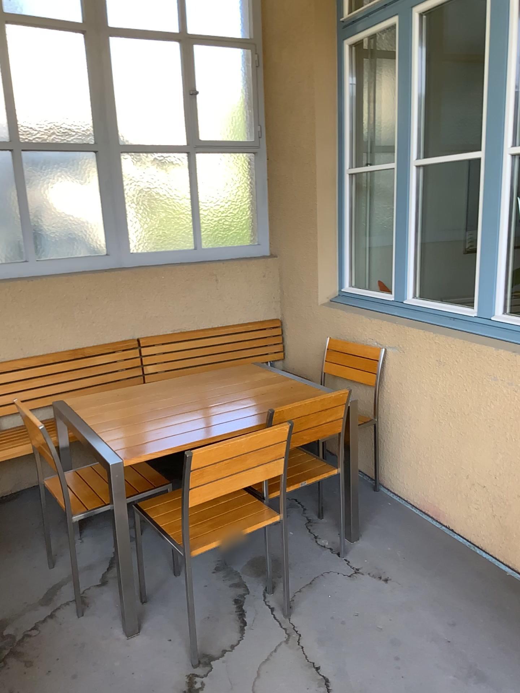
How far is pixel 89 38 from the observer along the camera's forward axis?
3.50 m

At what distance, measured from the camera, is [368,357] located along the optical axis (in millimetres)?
3307

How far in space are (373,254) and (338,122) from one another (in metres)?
0.94

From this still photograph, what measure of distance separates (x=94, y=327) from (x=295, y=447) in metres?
1.61

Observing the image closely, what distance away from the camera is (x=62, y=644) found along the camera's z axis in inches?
87.9

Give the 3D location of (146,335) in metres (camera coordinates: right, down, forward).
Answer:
(-0.76, -0.02, 3.88)

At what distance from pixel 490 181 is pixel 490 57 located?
0.53 metres

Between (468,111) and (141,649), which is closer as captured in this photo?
(141,649)

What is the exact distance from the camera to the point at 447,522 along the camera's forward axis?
292 centimetres

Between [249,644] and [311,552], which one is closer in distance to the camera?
[249,644]

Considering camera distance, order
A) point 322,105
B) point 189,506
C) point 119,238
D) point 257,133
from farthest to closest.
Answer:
point 257,133
point 119,238
point 322,105
point 189,506

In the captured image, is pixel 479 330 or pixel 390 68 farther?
pixel 390 68

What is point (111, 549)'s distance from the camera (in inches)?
108

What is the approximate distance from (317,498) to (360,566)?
2.16 feet

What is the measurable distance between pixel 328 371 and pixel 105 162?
6.35ft

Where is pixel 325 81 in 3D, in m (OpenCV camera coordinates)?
(0.40, -1.56, 3.49)

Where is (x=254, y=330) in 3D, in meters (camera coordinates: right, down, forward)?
(-0.03, -0.06, 4.19)

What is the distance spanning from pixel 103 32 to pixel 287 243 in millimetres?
1750

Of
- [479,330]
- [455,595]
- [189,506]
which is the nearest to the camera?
[189,506]

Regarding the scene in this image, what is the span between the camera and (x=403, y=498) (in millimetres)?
3230

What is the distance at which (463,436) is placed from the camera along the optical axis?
275 cm

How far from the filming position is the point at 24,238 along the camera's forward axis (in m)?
3.50

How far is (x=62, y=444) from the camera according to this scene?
2309 millimetres
